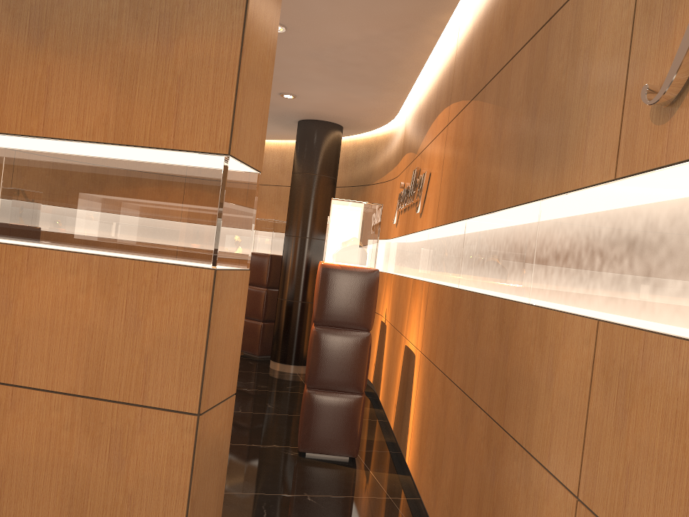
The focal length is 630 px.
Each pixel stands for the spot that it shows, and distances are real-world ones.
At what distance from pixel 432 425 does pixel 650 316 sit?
2541mm

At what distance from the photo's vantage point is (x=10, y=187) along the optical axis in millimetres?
2343

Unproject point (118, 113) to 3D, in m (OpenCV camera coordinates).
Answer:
(-0.82, -0.52, 2.28)

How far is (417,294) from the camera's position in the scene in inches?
200

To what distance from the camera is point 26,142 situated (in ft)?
7.67

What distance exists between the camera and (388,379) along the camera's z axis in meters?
6.21

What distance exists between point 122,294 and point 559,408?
1541 mm

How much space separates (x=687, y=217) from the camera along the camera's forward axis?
1.43 meters

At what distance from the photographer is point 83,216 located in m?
2.30

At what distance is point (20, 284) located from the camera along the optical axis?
2.32 m

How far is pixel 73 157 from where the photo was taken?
2.31 meters

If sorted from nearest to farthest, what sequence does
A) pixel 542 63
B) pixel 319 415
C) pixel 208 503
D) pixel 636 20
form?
pixel 636 20, pixel 208 503, pixel 542 63, pixel 319 415

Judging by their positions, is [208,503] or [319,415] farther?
[319,415]

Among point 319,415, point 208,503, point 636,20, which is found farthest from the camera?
point 319,415

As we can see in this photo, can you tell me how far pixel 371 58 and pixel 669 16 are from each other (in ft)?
13.5

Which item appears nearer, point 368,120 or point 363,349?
point 363,349

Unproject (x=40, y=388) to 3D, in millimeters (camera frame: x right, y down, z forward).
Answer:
(-1112, 474, 2304)

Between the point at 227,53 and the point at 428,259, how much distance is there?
285cm

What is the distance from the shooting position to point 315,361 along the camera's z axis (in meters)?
4.83

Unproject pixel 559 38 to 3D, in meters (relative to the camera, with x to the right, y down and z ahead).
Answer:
(0.82, -0.84, 2.42)

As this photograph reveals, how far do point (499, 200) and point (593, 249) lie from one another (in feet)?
3.67

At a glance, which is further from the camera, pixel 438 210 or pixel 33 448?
pixel 438 210

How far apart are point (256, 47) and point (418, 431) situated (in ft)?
9.54
